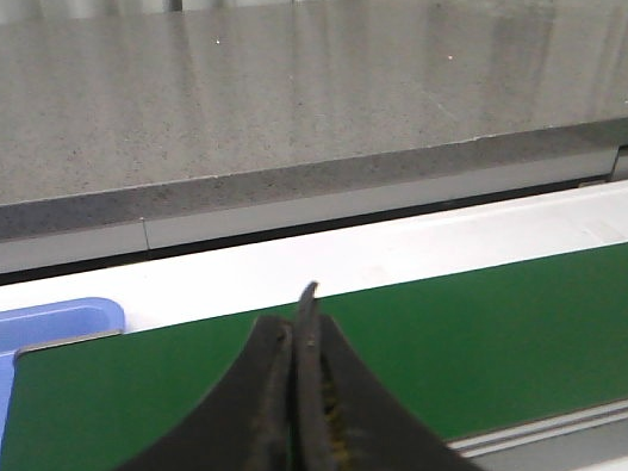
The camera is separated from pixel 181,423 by 7.7 cm.
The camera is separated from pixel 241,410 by 8.0 cm.
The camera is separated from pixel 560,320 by 46.2 cm.
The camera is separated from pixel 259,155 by 63.7 cm.
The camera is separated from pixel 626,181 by 77.3 cm.
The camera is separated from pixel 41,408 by 39.7 cm.
